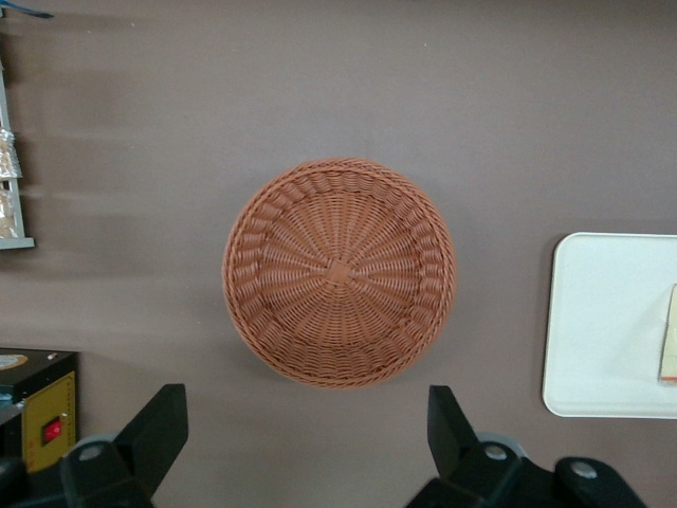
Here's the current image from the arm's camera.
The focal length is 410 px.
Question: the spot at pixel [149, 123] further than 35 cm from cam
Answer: yes

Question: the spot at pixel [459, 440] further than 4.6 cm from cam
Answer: yes

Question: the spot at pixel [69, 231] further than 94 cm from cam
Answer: no

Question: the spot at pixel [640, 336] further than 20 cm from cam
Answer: yes

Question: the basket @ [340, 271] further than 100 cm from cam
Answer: no

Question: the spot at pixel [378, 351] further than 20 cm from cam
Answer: yes

